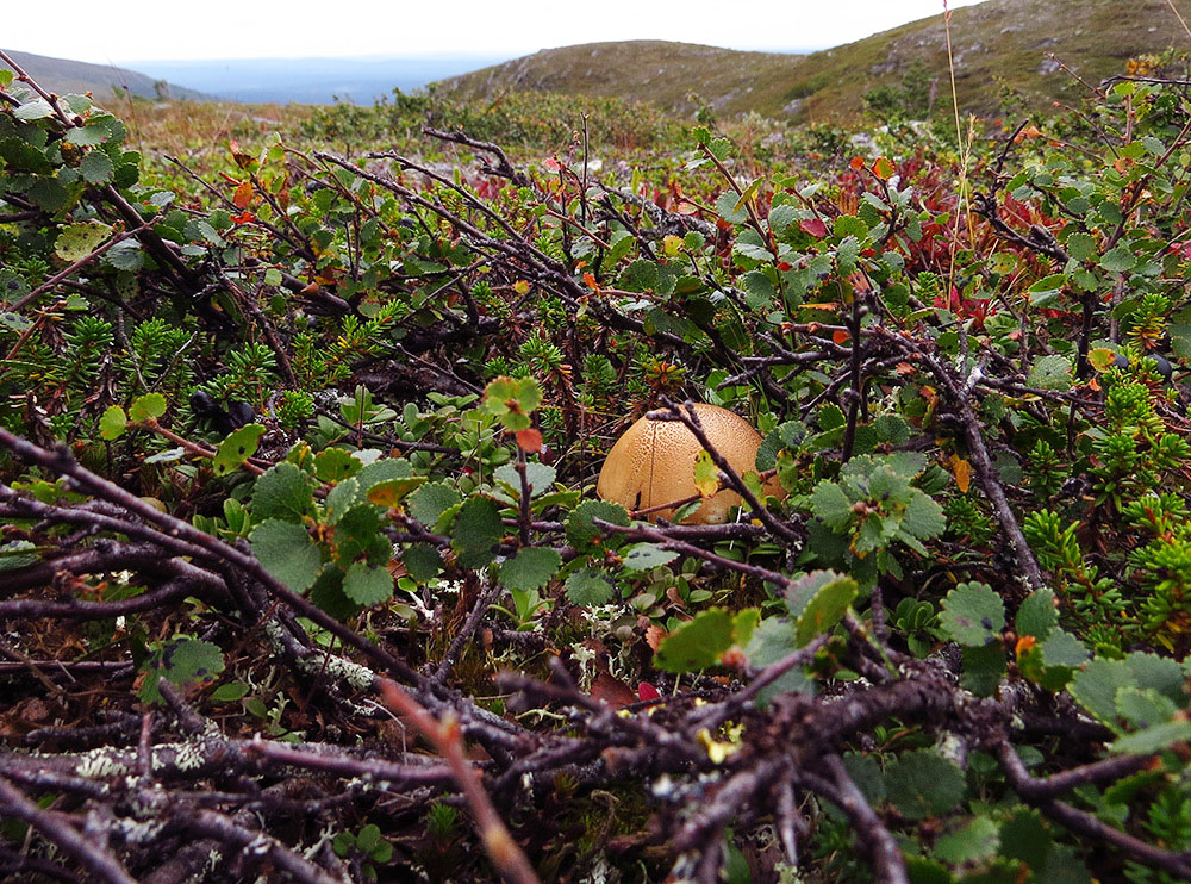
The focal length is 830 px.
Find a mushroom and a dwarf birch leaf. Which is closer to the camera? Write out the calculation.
Mushroom: pixel (672, 465), depth ~ 25.9 cm
Dwarf birch leaf: pixel (181, 665), depth ~ 17.8 cm
Comparison: 17.8 < 25.9
Answer: dwarf birch leaf
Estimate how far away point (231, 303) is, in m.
0.325
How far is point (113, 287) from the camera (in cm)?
30.7
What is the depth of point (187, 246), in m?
0.307
